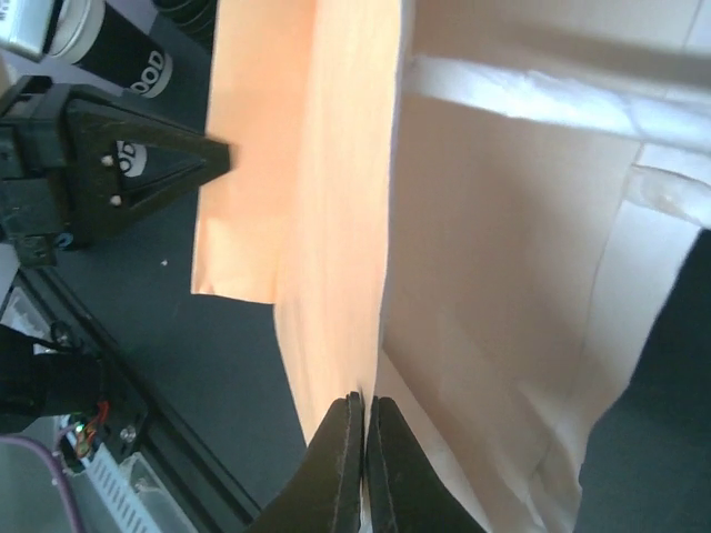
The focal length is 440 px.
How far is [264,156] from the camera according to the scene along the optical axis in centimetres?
24.9

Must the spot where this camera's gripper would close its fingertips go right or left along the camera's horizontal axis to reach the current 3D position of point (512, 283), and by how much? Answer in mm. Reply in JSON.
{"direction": "right", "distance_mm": 96}

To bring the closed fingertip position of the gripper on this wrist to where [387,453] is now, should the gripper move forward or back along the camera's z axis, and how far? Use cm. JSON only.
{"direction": "back", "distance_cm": 2.7}

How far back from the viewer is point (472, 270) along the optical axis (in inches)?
10.83

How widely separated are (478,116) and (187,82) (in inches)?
15.29

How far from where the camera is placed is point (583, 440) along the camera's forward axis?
23.8 centimetres

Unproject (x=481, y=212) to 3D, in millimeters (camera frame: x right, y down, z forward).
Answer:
(81, -34, 271)

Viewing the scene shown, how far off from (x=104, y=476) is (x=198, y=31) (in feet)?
1.53

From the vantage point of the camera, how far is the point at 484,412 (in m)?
0.26

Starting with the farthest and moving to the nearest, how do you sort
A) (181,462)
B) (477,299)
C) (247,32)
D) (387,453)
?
(181,462), (477,299), (247,32), (387,453)

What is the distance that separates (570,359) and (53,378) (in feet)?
1.48

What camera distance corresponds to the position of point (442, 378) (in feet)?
0.90

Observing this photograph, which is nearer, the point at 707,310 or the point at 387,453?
the point at 387,453

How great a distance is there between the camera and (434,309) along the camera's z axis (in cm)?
28.4

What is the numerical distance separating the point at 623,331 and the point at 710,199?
0.255 feet

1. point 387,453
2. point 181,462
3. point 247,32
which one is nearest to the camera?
point 387,453

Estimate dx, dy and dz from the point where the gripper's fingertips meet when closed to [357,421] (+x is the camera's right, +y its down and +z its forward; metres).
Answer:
(-0.002, -0.004, -0.014)

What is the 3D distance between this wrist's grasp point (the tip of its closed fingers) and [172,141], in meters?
0.18

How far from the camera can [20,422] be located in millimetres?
398

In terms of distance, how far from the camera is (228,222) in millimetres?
261

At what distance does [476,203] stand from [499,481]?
0.16m

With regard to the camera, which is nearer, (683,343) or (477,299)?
(683,343)

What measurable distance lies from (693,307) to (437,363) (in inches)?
5.54

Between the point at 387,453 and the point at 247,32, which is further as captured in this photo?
the point at 247,32

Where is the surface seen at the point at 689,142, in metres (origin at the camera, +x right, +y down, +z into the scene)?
(0.168, -0.062, 0.214)

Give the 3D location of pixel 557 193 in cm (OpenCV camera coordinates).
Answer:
(11.8, -4.3, 24.8)

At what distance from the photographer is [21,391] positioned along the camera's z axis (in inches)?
15.30
